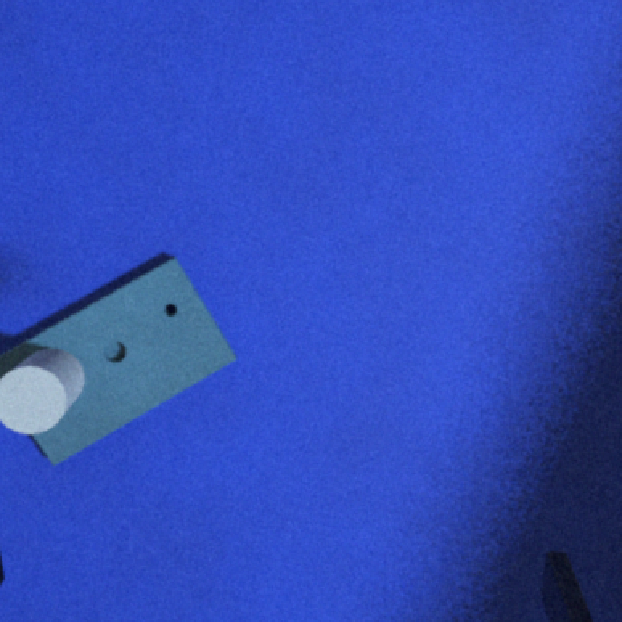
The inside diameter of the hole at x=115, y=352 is 0.009 m.
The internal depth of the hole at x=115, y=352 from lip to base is 0.005 m.
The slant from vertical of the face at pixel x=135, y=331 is 90°.
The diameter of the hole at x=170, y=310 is 0.005 m.
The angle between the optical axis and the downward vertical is 10°.
